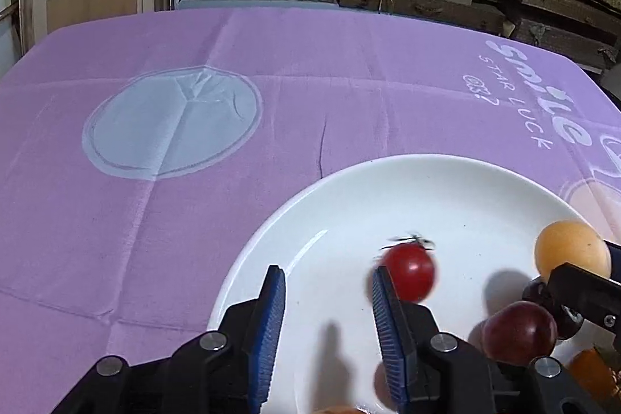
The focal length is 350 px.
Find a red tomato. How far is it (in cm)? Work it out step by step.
Location: (411, 265)
Edge pixels: (396, 244), (426, 296)
Span in pixels = √((426 - 396)² + (296 - 244)²) = 60 px
Real span ≈ 3.2 cm
Depth = focal length · real span / span in pixels = 350 · 3.2 / 60 = 18.7 cm
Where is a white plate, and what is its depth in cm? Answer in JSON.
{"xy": [483, 216], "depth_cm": 21.4}
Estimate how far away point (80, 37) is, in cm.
38.0
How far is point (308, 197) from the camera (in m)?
0.184
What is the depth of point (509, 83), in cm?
38.9
